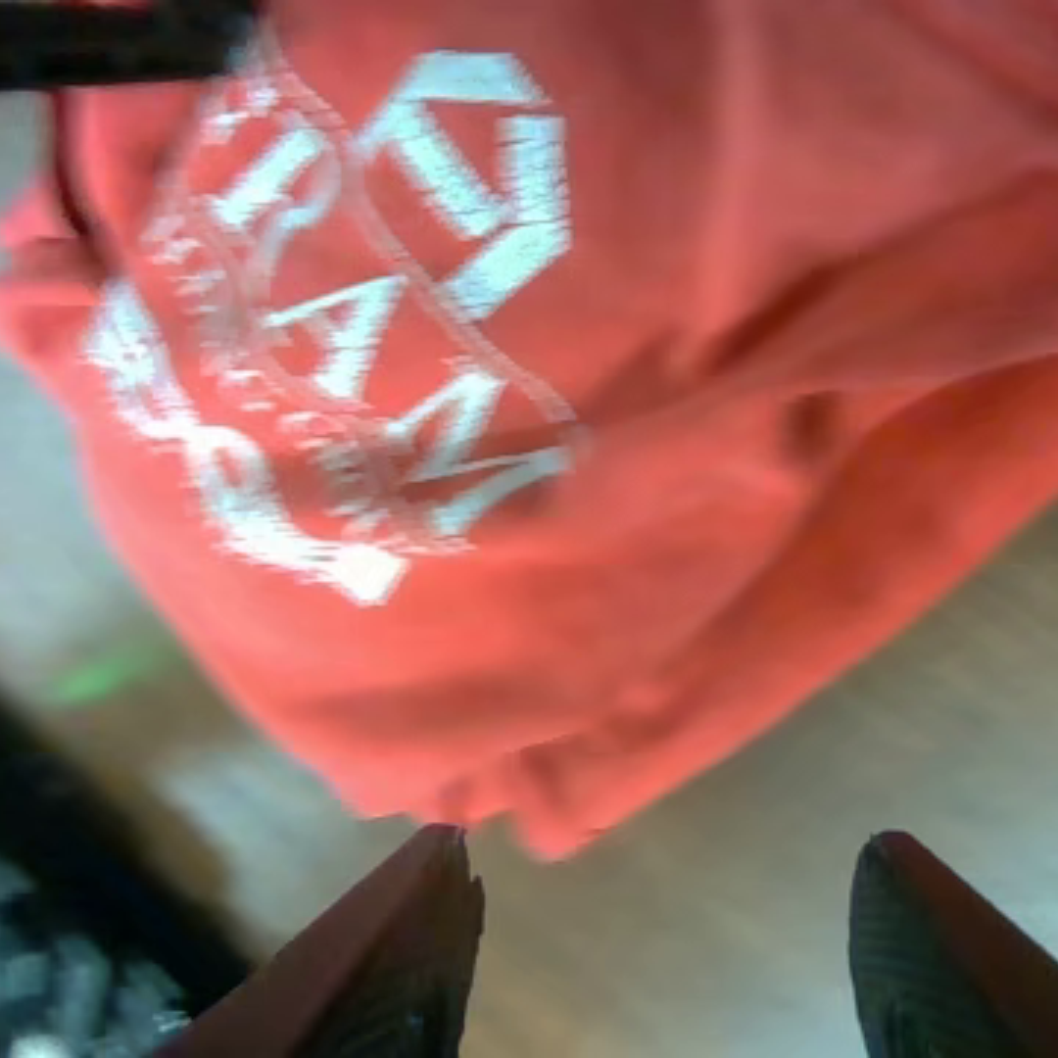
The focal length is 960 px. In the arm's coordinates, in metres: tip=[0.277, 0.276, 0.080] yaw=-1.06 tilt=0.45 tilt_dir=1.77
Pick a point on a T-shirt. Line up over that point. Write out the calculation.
T-shirt: at (583, 324)
Where the gripper would land: (848, 616)
Error right in the picture ≈ -0.036 m
Error up in the picture ≈ 0.049 m
Picture right, in the arm's axes = (cos(yaw), sin(yaw)) = (cos(-1.06), sin(-1.06)) = (0.489, -0.872)
Picture up, in the arm's axes = (-sin(yaw), cos(yaw)) = (0.872, 0.489)
Move = error right · picture right + error up · picture up = -0.036 · (0.489, -0.872) + 0.049 · (0.872, 0.489) = (0.025, 0.055) m
Target = tip + move = (0.277, 0.276) + (0.025, 0.055) = (0.302, 0.331) m
Distance to move = √(0.025² + 0.055²) = 0.060 m
Lined up to begin with (within 0.02 m)? 0.060 ≥ 0.02, so no
